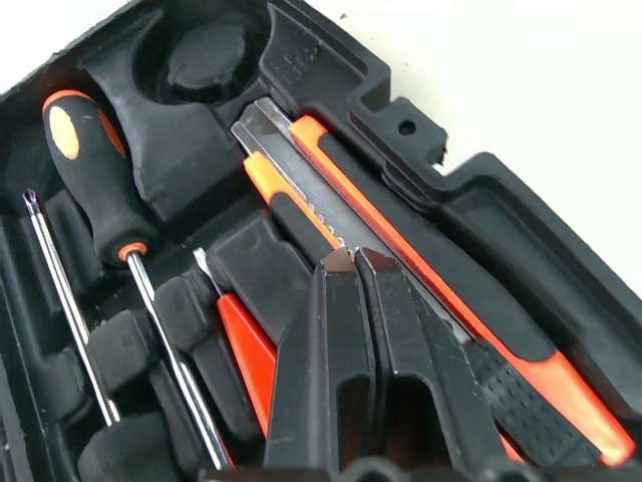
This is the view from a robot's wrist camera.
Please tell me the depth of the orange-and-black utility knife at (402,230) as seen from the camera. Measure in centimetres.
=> 10.0cm
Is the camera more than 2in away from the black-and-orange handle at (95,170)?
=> Yes
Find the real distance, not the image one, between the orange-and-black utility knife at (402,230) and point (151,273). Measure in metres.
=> 0.072m
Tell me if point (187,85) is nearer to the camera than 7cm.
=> No
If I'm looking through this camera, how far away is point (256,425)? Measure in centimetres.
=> 9.3cm
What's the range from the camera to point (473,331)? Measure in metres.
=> 0.090m
